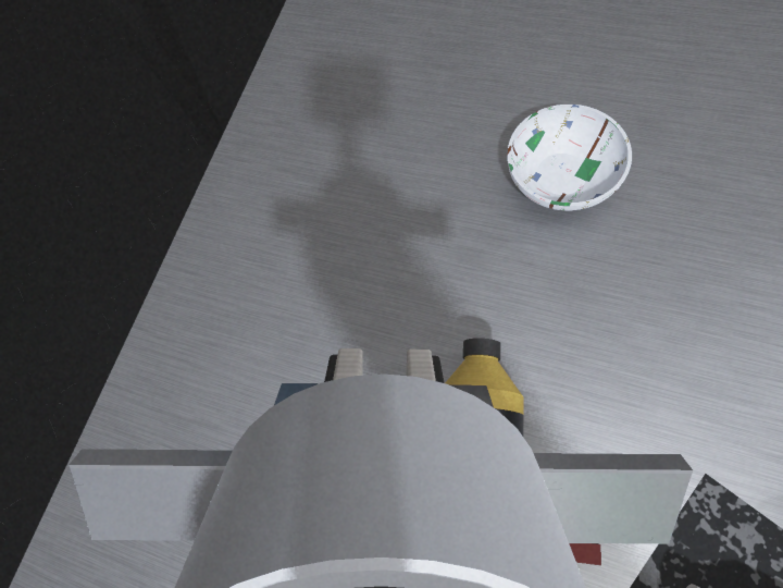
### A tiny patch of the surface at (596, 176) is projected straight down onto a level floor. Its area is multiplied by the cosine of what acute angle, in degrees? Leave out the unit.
31

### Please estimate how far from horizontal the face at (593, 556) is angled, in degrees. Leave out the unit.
0

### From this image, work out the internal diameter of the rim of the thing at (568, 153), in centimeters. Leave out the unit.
10.1

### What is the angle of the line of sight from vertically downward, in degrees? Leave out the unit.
21

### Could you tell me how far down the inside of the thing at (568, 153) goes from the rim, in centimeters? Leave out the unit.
3.3

